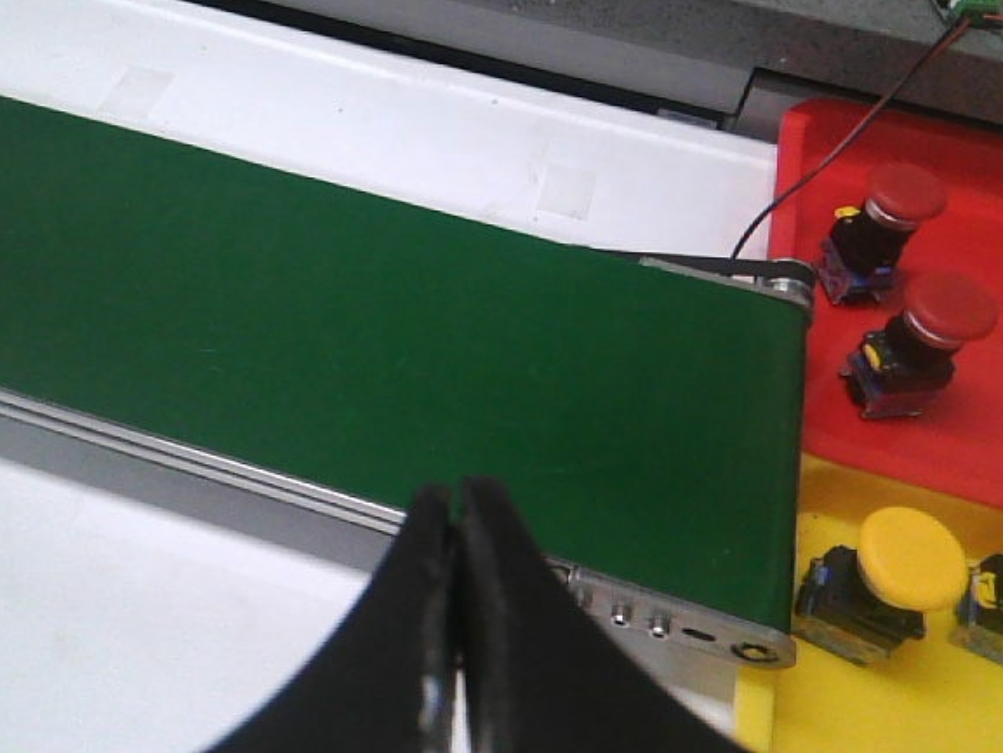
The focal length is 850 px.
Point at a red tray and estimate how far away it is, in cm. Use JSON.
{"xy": [953, 449], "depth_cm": 41.7}
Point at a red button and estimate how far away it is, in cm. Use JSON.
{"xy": [906, 192], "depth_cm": 41.5}
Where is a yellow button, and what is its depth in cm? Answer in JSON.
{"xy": [911, 557], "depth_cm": 30.4}
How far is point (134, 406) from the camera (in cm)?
33.1
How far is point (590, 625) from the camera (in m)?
0.078
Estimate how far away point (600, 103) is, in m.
0.565
